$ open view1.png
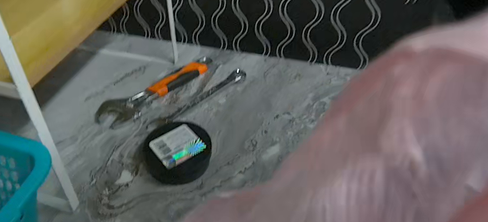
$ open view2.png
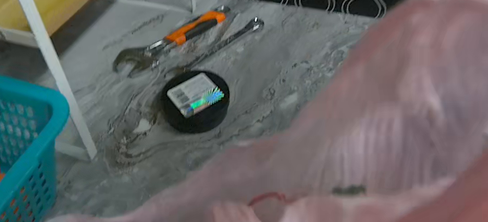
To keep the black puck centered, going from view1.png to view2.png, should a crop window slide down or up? Up.
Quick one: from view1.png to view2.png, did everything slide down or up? Up.
